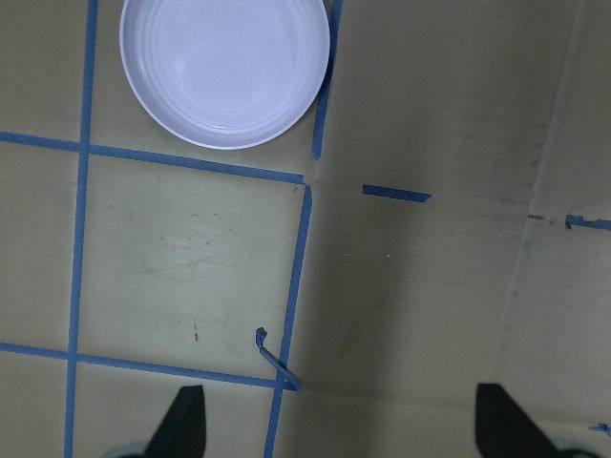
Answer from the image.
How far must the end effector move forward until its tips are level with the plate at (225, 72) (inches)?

11.9 in

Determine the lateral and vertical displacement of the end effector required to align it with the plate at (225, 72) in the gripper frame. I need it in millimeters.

95 mm left; 185 mm up

